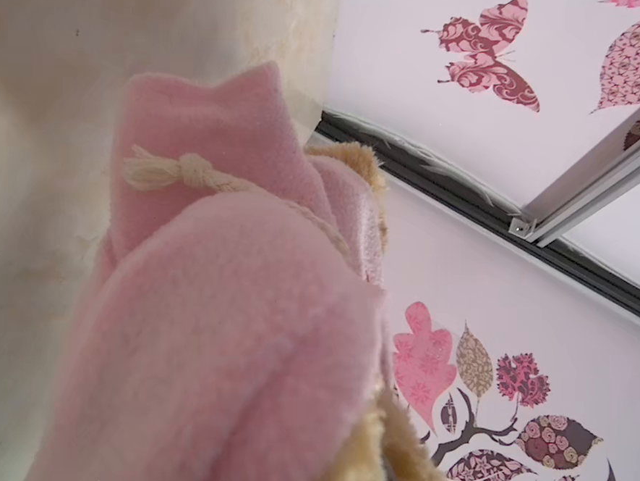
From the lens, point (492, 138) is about 797 mm away.
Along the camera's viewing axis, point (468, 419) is 810 mm out.
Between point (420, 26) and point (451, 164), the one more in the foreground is point (420, 26).
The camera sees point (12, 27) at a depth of 192 mm.
